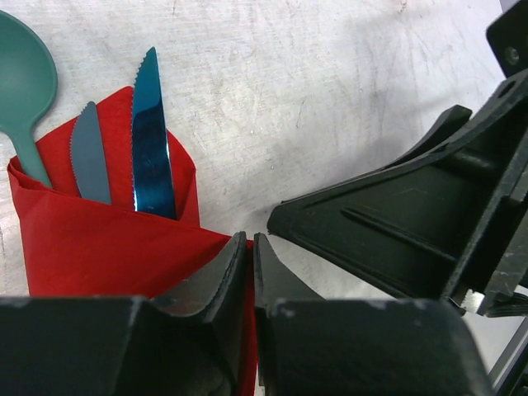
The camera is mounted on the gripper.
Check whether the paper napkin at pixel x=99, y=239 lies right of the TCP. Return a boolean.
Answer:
false
